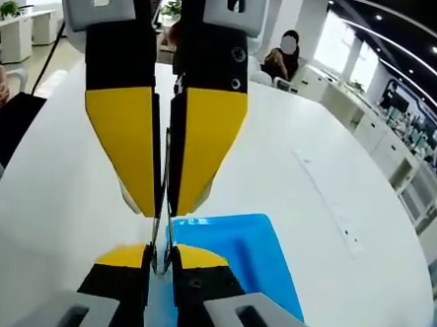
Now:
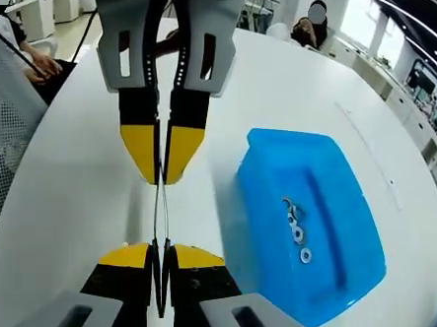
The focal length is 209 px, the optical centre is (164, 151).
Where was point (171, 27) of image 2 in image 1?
hidden
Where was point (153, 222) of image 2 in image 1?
hidden
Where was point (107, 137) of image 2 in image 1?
[51, 210]
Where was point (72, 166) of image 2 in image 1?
[22, 237]
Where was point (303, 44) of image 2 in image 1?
[273, 77]
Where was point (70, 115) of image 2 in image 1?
[22, 183]
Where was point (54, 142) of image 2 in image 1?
[8, 210]
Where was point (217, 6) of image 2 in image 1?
moved
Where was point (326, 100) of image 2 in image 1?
[281, 152]
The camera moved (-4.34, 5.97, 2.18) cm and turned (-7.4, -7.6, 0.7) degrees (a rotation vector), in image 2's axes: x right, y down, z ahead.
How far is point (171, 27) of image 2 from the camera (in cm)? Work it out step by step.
Same point in image 1: hidden, so can't triangulate
Estimated depth ≈ 54.9 cm
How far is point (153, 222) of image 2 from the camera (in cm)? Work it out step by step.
Same point in image 1: hidden, so can't triangulate
Estimated depth ≈ 16.8 cm
